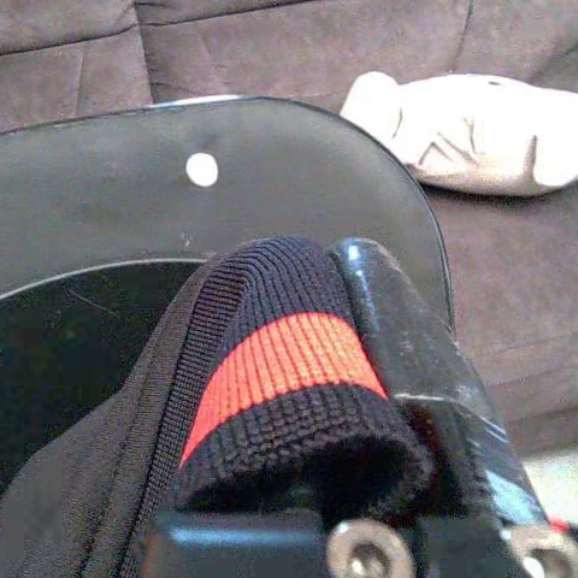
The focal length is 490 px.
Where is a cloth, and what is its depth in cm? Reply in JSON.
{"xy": [470, 133], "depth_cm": 67.9}
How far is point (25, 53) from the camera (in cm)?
89.8
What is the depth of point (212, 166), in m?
0.323
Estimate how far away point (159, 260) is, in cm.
30.0
